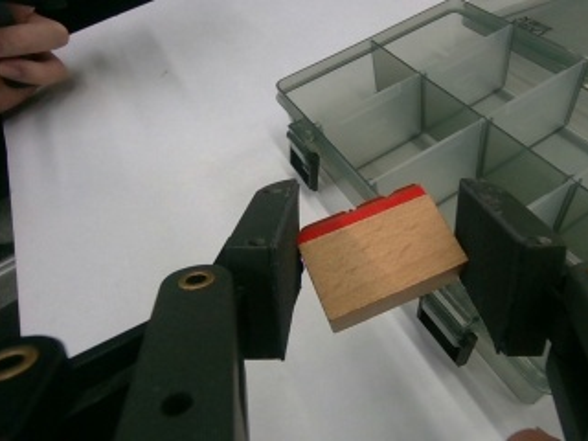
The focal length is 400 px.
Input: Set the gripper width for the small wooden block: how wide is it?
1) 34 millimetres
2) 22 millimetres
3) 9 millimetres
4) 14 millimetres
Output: 1) 34 millimetres
